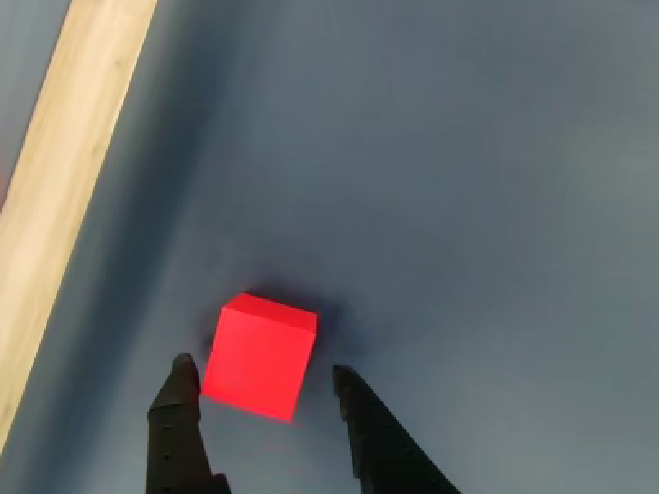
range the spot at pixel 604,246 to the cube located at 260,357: 12.5 centimeters
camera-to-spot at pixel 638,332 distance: 14.9 centimeters
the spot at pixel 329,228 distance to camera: 14.9 centimeters
